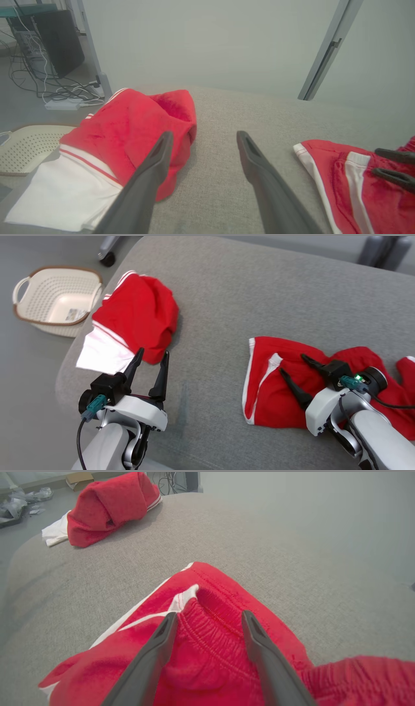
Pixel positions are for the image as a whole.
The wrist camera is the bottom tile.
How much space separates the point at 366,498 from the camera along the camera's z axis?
14.74 inches

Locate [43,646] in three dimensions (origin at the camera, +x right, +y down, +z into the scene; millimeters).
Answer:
(-159, 43, 150)

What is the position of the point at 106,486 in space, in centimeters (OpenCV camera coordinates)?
(-13.1, -15.0, 20.3)

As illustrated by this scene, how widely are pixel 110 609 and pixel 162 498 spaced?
13.27 inches

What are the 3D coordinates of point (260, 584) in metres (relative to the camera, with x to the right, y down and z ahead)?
(0.060, -0.020, 0.180)

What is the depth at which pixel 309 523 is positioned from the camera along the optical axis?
1.685ft

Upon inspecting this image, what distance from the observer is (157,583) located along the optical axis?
18.4cm

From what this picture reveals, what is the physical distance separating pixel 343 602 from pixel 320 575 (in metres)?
0.045

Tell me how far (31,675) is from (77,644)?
0.148 feet

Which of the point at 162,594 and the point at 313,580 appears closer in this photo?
the point at 162,594

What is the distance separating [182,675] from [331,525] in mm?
602

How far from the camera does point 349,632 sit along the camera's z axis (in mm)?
141

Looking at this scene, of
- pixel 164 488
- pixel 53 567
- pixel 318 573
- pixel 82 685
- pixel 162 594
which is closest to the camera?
pixel 82 685

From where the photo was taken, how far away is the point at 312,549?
0.787 feet

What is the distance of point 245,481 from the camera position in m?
0.635

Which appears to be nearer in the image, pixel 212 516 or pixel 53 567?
pixel 53 567

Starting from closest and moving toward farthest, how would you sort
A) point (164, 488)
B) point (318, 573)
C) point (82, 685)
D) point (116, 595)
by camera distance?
1. point (82, 685)
2. point (116, 595)
3. point (318, 573)
4. point (164, 488)

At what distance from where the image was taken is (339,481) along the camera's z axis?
403 mm

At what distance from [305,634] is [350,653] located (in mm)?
36

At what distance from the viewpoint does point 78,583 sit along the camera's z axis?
0.195m

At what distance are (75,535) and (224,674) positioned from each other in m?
0.280

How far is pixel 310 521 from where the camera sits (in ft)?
1.676

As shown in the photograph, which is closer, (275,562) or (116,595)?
(116,595)
